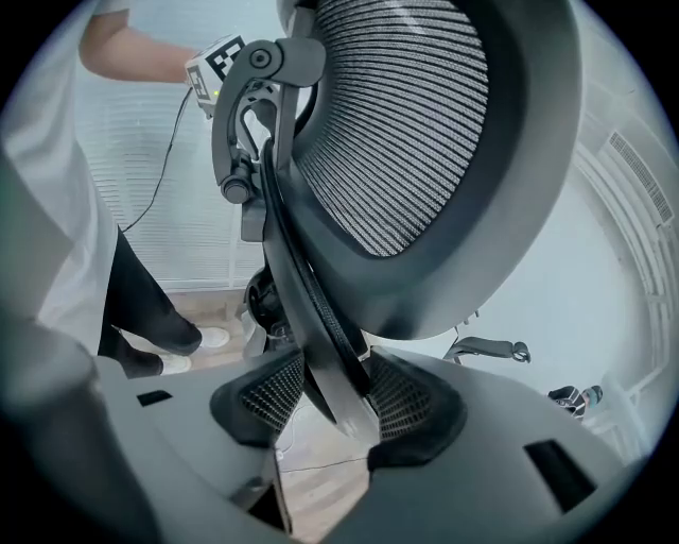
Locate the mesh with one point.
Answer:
(413, 118)

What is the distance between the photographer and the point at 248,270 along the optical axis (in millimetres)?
847

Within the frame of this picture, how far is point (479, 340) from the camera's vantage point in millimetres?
1138

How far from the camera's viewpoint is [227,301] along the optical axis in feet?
2.909

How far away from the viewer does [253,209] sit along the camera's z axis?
12.4cm

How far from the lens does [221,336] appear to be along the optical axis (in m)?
0.761

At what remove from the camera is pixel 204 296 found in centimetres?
81.0

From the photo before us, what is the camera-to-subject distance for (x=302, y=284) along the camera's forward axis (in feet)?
0.355
